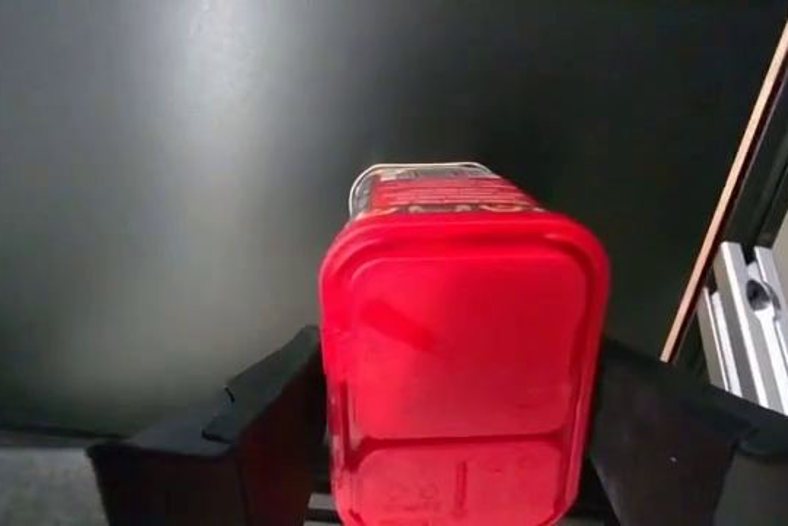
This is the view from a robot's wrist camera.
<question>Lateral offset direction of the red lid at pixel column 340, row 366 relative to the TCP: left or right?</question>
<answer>Should be left.</answer>
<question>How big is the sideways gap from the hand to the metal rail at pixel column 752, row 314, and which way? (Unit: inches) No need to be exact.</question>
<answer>I'd say 4in to the right.</answer>
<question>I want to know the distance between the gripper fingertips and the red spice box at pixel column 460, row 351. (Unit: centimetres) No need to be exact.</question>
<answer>I'd put it at 3cm.</answer>
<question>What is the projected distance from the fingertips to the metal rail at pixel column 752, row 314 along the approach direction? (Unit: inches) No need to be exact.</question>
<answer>2in more.</answer>
